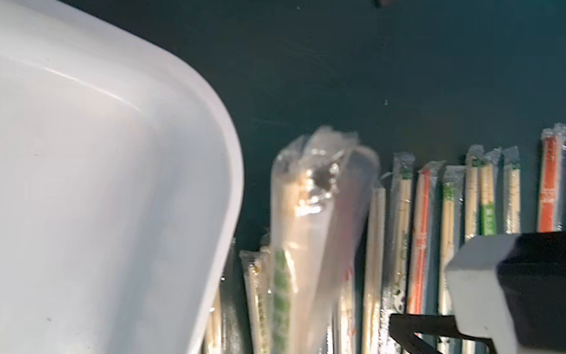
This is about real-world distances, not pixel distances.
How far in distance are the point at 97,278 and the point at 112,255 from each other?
0.012m

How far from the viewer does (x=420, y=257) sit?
1.054ft

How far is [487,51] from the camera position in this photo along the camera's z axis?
1.049ft

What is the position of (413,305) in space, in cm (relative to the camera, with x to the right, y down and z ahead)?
(9.7, 8.7, 32.8)

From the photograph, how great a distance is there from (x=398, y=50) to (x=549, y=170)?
20.4cm

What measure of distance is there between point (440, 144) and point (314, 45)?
0.417 ft

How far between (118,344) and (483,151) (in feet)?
0.925

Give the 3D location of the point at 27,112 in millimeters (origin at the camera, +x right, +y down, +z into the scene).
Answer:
(-112, -27, 187)

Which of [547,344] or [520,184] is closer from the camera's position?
[547,344]

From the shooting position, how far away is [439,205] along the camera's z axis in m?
0.327

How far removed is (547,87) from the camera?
1.191 ft

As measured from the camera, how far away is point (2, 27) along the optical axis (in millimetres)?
176

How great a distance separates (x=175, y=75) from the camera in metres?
0.162

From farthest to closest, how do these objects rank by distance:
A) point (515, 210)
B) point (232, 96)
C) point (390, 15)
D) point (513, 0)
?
point (515, 210), point (513, 0), point (390, 15), point (232, 96)

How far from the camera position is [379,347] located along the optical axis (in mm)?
320

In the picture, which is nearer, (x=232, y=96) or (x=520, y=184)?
(x=232, y=96)

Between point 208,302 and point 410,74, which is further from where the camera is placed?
point 410,74

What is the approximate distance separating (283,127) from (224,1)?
0.074 m

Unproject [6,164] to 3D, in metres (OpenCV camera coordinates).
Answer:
(-0.121, -0.006, 0.188)

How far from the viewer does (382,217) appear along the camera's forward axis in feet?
0.974

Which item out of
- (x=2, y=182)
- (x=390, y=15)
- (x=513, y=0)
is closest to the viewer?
(x=2, y=182)

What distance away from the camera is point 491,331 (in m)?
0.163

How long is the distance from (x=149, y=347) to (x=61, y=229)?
71mm
